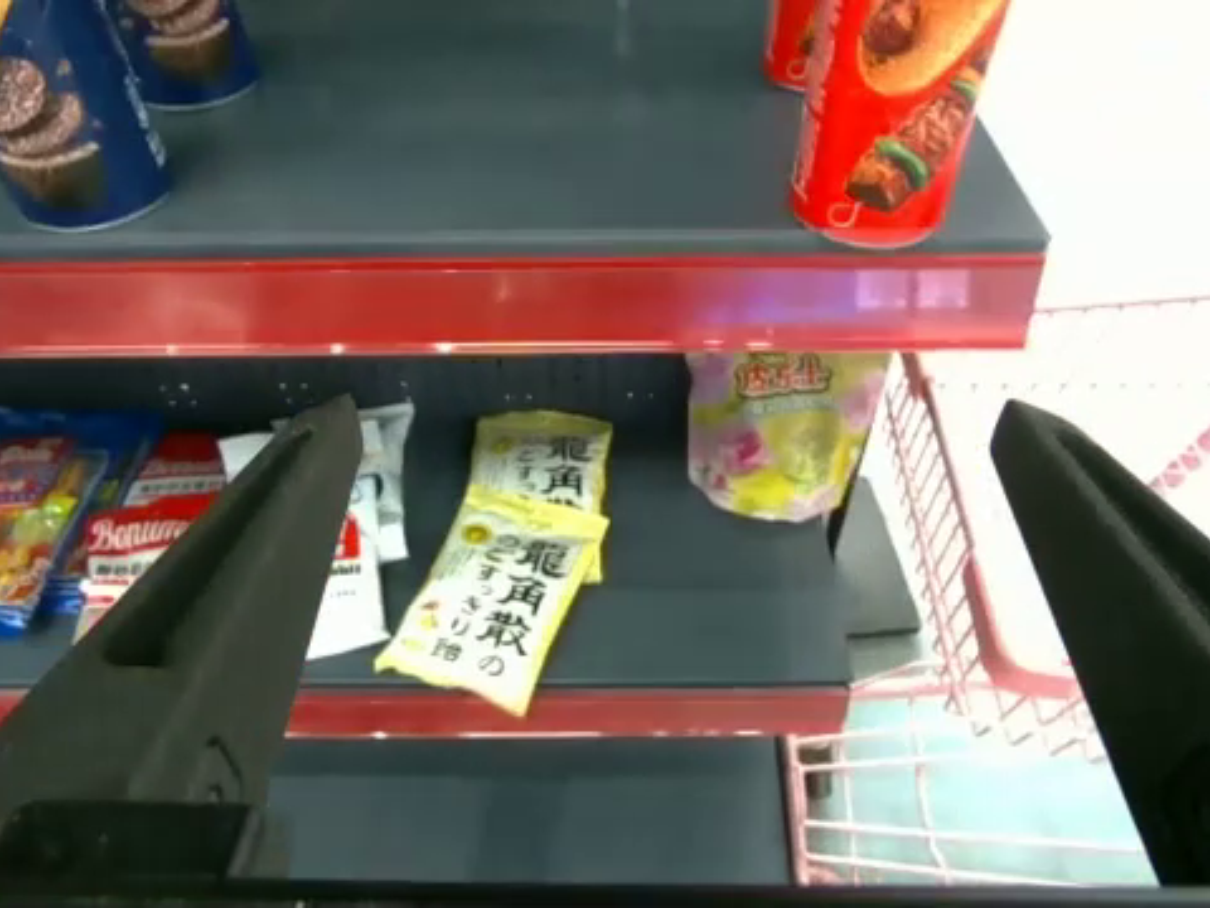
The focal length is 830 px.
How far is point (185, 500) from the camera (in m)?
0.739
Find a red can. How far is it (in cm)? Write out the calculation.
Pixel: (901, 49)
Edge pixels: (806, 98), (969, 130)
Apparent span = sqrt((969 - 806)^2 + (130 - 98)^2) = 166 px
Physical span: about 6.0 cm
Distance = focal length * physical span / apparent span = 830 * 6.0 / 166 = 30.0 cm
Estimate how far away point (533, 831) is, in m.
0.971
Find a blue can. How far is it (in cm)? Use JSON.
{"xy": [54, 112], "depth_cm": 32.3}
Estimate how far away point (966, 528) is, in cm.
47.7
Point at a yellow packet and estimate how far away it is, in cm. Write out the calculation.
Pixel: (487, 614)
Edge pixels: (432, 568), (560, 624)
Apparent span = sqrt((560 - 432)^2 + (624 - 568)^2) = 140 px
Physical span: about 12.1 cm
Distance = focal length * physical span / apparent span = 830 * 12.1 / 140 = 71.7 cm
